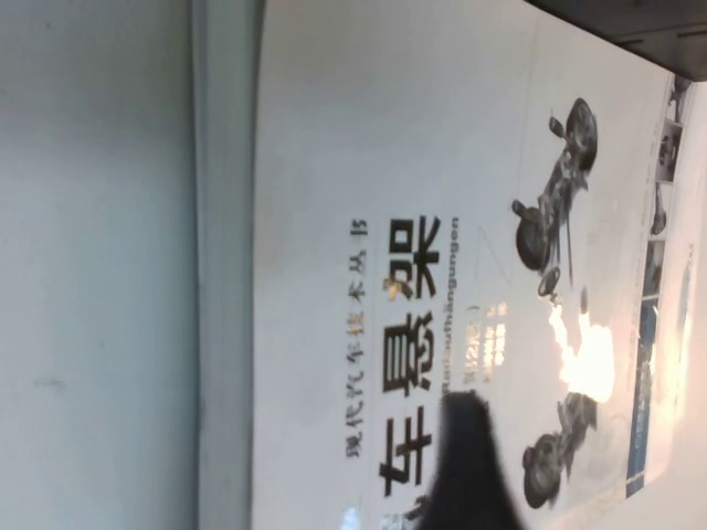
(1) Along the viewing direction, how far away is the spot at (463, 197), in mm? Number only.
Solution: 181
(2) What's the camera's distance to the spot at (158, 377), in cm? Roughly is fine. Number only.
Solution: 16
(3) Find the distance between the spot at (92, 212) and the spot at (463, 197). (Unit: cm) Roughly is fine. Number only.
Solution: 9
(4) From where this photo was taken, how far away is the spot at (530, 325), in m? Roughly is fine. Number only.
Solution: 0.21
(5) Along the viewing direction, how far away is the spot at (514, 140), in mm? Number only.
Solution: 195
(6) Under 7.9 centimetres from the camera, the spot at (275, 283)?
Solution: No.
